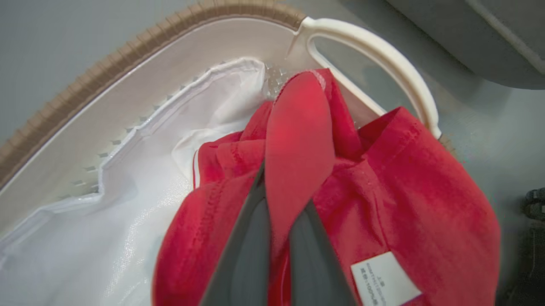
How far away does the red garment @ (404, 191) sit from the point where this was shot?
~5.1 in
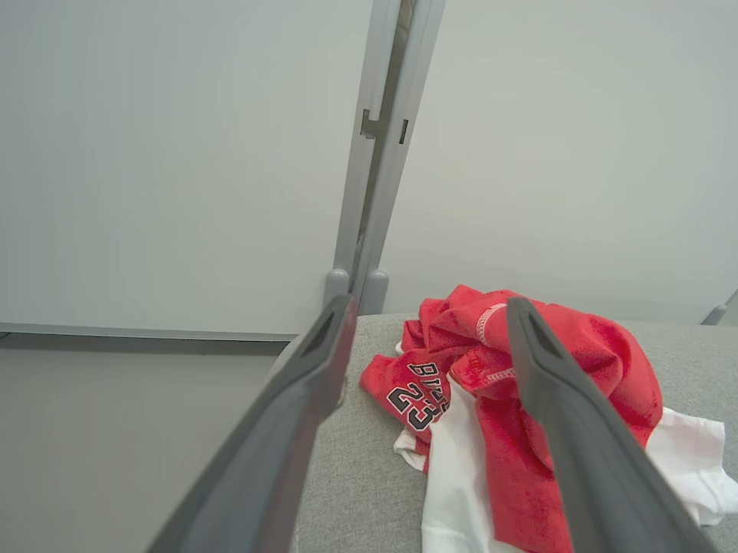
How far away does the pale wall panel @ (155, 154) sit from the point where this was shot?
~21.0 in
